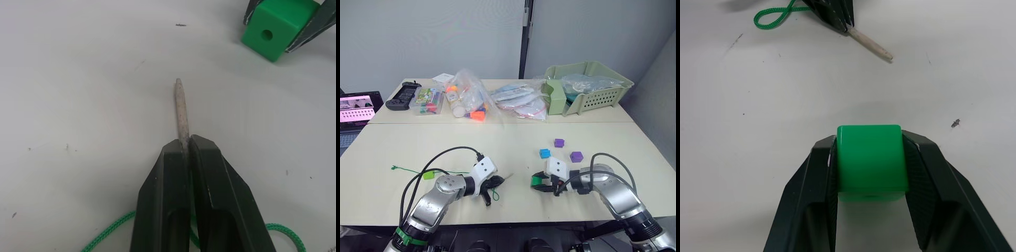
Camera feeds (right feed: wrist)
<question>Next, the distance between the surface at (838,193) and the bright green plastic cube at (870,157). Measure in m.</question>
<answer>0.019 metres</answer>
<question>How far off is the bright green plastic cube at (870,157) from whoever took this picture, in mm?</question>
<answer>80 millimetres</answer>
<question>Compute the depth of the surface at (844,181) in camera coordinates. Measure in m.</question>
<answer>0.077 metres</answer>
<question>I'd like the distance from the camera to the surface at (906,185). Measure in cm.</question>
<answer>7.6 centimetres</answer>
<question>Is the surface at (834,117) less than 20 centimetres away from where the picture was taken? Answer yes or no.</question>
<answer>yes</answer>
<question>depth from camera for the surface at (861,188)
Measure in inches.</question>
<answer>3.0 inches</answer>
